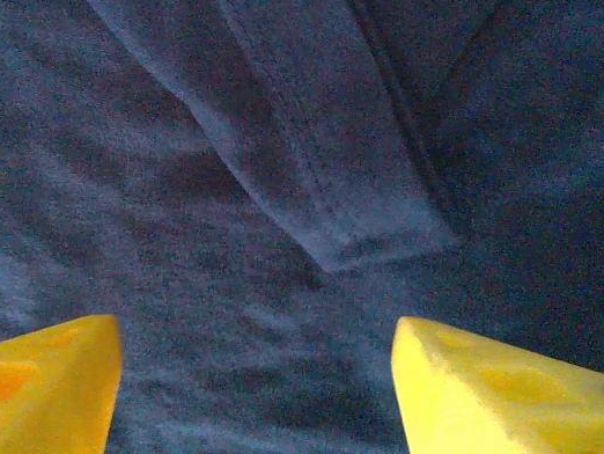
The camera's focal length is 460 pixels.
Counting only the direction the gripper points, the doubled hem at pixel column 329, row 176 is ahead of the jaw tips by 28 millimeters.
Depth aside, aligning with the doubled hem at pixel column 329, row 176 needs a move of 17 millimeters to the right and 23 millimeters up.
